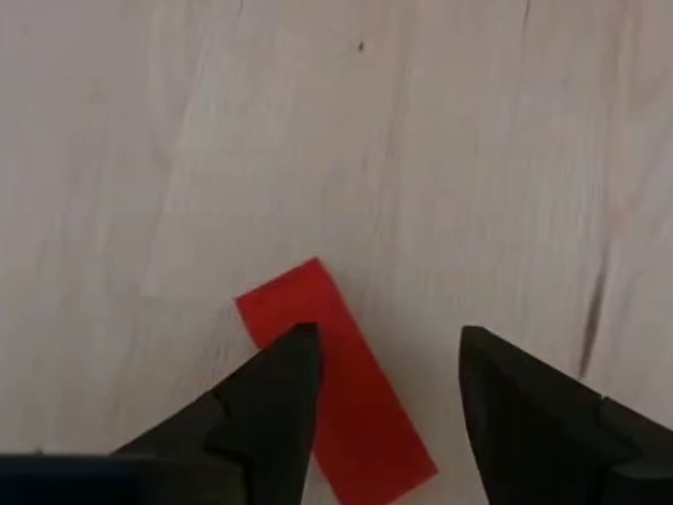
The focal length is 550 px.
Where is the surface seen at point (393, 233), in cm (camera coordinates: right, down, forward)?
(1.2, -0.4, 11.4)

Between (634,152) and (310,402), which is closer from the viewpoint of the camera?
(310,402)

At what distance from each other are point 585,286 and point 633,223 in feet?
0.059

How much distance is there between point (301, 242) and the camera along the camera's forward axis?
113mm

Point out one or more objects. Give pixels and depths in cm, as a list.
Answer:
- small red block [339, 390]: 10.7 cm

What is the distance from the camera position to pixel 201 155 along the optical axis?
0.114m

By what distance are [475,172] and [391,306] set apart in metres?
0.034

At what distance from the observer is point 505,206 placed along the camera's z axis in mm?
117

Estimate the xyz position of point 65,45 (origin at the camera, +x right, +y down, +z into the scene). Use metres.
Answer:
(-0.057, -0.044, 0.115)

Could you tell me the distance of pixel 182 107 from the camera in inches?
4.52

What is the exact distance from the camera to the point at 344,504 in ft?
0.341

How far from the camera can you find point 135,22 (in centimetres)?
11.7

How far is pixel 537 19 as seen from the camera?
123mm

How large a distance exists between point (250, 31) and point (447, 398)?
0.287 ft

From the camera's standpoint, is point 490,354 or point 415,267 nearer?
point 490,354

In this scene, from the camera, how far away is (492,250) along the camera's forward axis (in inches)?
4.53
